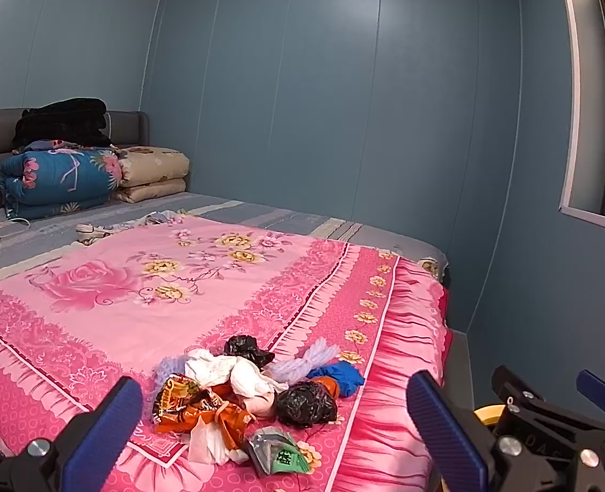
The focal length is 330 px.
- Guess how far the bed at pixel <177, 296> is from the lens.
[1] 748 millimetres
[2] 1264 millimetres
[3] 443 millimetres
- [1] 748 millimetres
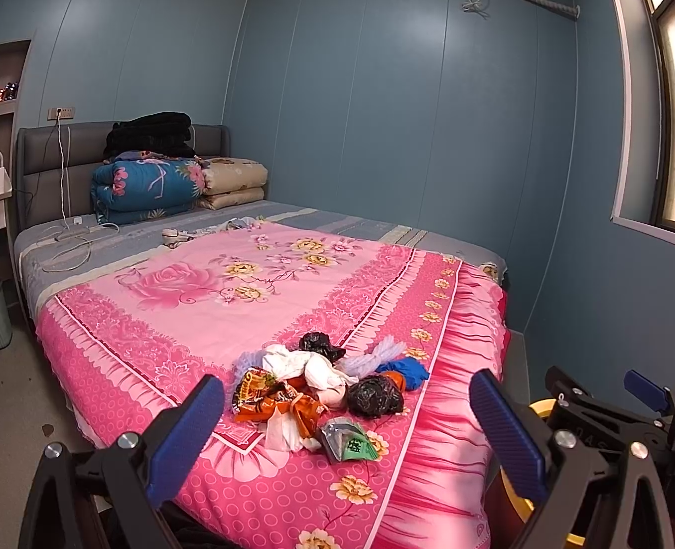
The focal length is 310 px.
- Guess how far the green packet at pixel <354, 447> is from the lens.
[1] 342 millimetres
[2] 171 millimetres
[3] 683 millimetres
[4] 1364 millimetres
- [1] 342 millimetres
